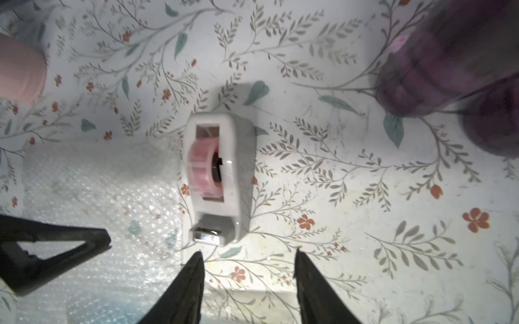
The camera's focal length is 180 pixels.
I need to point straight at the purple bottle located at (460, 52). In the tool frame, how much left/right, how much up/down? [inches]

right 4.0 in and up 3.6 in

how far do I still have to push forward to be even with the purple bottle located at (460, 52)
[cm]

3.9 cm

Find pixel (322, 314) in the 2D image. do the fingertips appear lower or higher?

higher

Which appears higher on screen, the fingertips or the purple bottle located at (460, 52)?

the purple bottle located at (460, 52)

